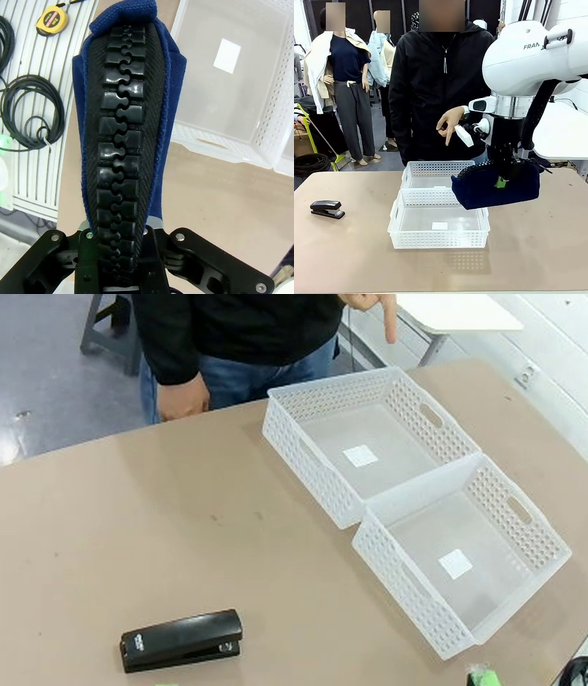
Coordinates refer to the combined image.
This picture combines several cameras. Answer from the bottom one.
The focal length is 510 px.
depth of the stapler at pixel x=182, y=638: 466 millimetres
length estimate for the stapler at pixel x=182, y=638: 116 millimetres
